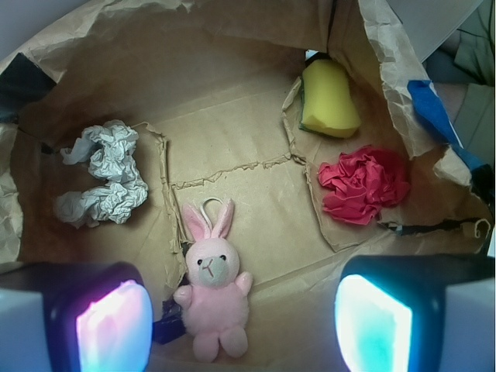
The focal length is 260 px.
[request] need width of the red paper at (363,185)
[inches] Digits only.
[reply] 2.2
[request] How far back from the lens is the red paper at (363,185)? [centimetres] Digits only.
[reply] 17.4
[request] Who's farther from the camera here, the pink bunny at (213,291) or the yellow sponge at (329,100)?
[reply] yellow sponge
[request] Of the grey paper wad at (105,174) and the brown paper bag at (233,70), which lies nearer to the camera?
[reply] grey paper wad
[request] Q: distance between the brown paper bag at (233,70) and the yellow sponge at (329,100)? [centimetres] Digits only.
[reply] 8.6
